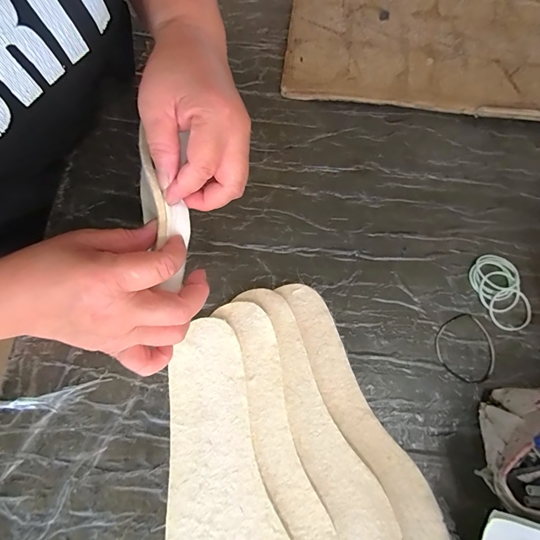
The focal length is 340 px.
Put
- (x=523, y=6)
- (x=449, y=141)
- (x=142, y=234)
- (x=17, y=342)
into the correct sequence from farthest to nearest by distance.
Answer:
(x=523, y=6)
(x=449, y=141)
(x=17, y=342)
(x=142, y=234)

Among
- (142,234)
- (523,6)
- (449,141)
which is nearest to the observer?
(142,234)

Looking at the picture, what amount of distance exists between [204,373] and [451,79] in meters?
0.437

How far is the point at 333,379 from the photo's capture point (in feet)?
0.992

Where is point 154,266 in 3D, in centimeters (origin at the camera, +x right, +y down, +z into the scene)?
(-7.4, -0.2, 22.2)

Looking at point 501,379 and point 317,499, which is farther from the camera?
point 501,379

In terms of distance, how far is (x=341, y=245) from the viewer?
36.1cm

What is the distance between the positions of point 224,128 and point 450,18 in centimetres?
41.1

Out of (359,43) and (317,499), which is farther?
(359,43)

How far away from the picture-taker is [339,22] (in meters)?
0.446

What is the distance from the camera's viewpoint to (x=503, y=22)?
44.5 centimetres

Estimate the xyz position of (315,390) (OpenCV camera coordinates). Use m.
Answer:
(0.039, 0.102, 0.293)

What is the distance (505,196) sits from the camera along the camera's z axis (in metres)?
0.387

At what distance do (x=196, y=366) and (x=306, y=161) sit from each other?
0.252m

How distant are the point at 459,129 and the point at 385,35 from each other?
0.151 metres

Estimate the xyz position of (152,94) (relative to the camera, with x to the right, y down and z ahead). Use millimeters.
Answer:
(-80, -120, 236)

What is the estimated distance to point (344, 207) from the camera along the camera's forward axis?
375mm

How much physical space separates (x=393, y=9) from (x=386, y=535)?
581 millimetres

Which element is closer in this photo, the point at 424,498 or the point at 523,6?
the point at 424,498

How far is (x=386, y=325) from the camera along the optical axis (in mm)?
332

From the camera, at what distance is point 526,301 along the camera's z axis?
0.342 meters

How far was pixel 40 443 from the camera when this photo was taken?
10.99 inches

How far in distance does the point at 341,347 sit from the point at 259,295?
0.088 m
